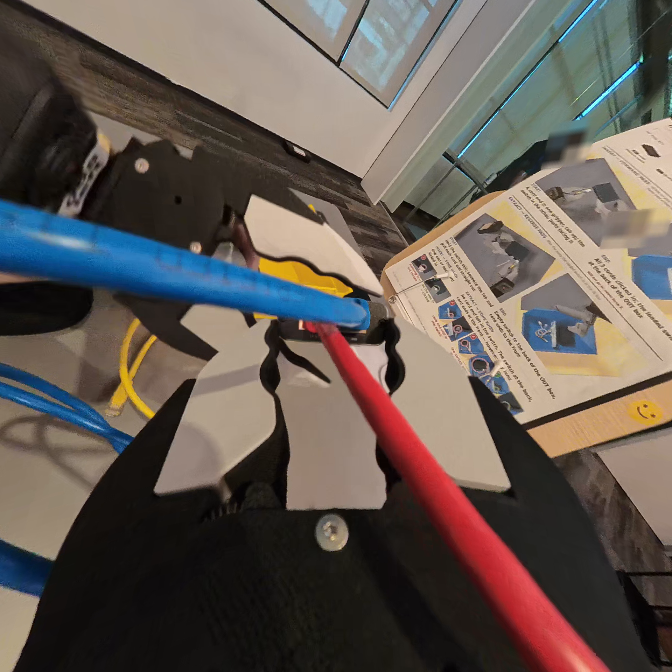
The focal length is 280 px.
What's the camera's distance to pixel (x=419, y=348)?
The distance from the camera to pixel (x=419, y=348) comes out to 0.10 m.
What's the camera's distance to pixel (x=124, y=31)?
The distance from the camera to pixel (x=124, y=31) comes out to 1.83 m.
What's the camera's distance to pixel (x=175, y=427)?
The distance from the camera to pixel (x=175, y=427) comes out to 0.07 m.
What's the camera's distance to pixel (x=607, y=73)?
The distance from the camera to pixel (x=607, y=73) comes out to 3.59 m.
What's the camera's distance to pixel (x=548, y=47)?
The distance from the camera to pixel (x=548, y=47) comes out to 3.04 m.
